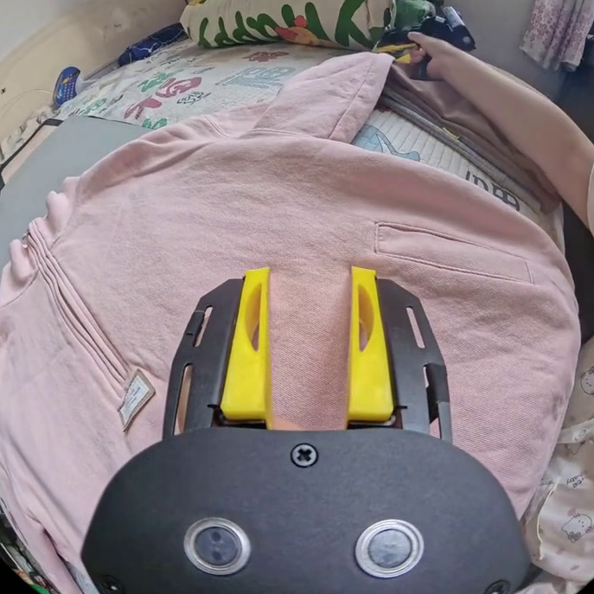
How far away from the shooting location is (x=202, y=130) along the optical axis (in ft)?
0.98

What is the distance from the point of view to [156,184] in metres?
0.27

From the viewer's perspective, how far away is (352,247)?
0.21 meters

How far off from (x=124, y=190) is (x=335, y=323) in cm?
33.6

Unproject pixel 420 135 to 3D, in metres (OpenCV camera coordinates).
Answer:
(0.197, -0.253, 0.298)

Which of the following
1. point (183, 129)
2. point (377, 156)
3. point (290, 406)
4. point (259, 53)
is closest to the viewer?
point (290, 406)

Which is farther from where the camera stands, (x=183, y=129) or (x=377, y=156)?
(x=183, y=129)

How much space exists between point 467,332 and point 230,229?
237mm

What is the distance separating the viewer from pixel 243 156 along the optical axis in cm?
25.3

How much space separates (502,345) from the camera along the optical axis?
16.4 centimetres

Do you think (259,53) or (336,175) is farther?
(259,53)

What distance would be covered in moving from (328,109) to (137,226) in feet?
0.95

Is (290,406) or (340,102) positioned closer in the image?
(290,406)

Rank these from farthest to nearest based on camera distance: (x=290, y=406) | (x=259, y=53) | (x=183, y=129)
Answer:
(x=259, y=53)
(x=183, y=129)
(x=290, y=406)

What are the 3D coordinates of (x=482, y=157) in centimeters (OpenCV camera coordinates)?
(29.1, -21.0, 26.8)

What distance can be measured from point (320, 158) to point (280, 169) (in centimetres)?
4.5

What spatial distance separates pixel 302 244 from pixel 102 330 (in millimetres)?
223

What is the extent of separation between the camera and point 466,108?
0.856 ft

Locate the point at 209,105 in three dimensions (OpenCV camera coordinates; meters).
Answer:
(-0.187, -0.382, 0.377)

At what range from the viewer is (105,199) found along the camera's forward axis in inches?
10.74

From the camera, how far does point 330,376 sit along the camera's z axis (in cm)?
17.7

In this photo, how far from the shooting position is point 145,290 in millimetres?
215

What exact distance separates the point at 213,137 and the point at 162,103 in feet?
1.11
